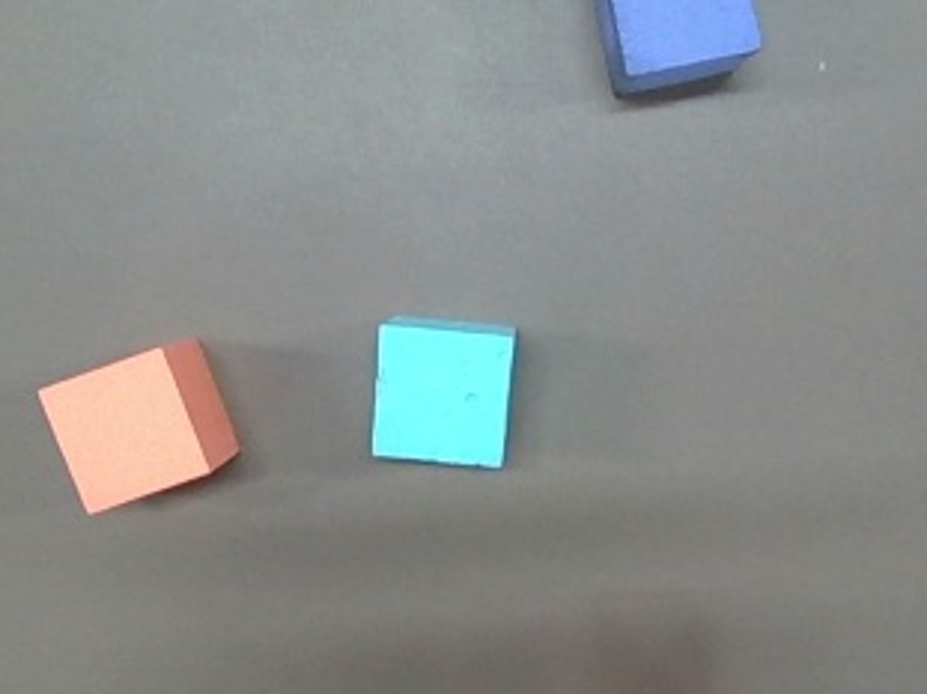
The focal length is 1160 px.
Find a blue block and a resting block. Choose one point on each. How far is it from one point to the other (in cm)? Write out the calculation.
Blue block: at (681, 25), depth ≈ 48.3 cm
Resting block: at (144, 427), depth ≈ 50.8 cm
Gap across the image ≈ 28.7 cm
Depth gap = 50.8 − 48.3 = 2.5 cm
Distance = √(gap across the image² + depth gap²) = √(28.7² + 2.5²) = 28.8 cm
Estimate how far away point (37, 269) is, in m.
0.56
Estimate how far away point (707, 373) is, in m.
0.57
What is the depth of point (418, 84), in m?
0.55
